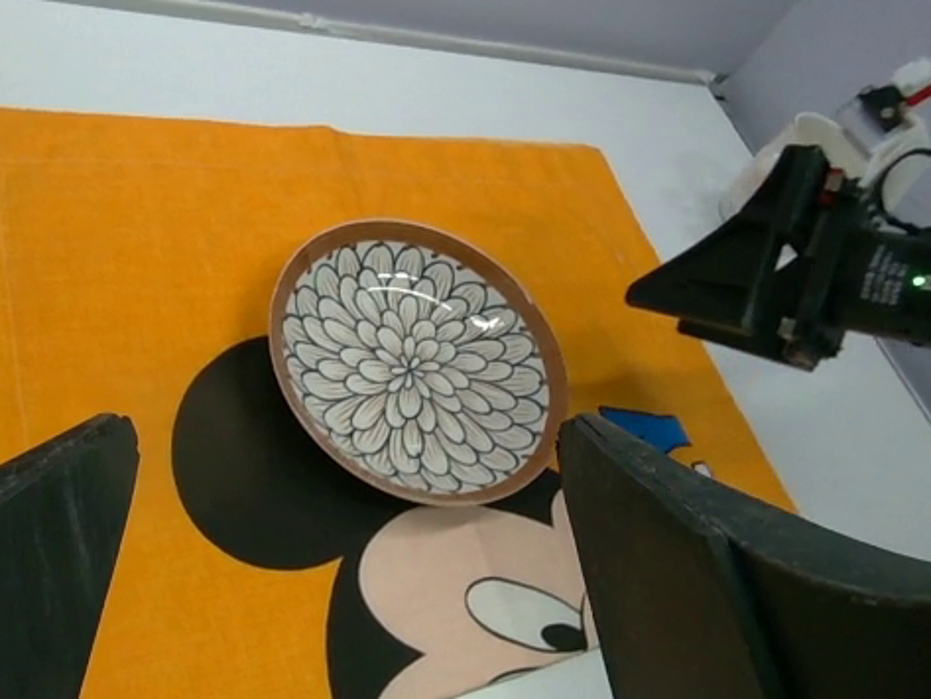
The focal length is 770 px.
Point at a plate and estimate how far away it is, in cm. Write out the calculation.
Position in the image: (418, 363)
Edge pixels: (303, 248), (532, 477)
Apparent size = √((532 − 303)² + (477 − 248)²) = 324 px
Physical size ≈ 20.3 cm
Distance from the camera = focal length × physical size ÷ apparent size = 770 × 20.3 ÷ 324 = 48.2 cm
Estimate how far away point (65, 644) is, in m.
0.116
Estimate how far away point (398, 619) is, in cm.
42.2
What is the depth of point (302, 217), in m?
0.548
